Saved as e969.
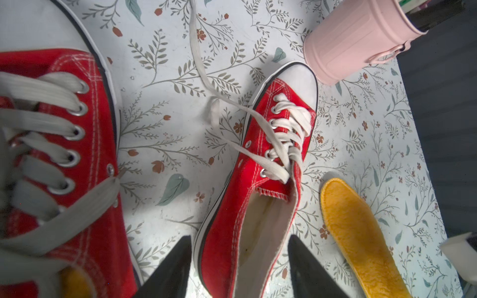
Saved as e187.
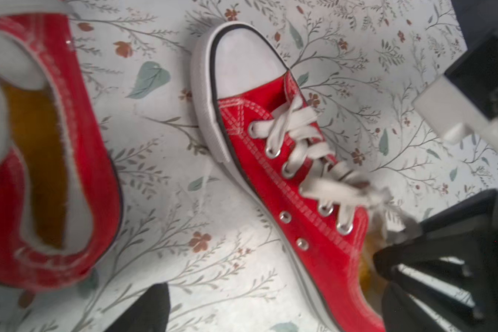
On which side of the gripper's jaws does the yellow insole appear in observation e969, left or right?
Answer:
right
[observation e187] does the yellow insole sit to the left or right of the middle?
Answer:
left
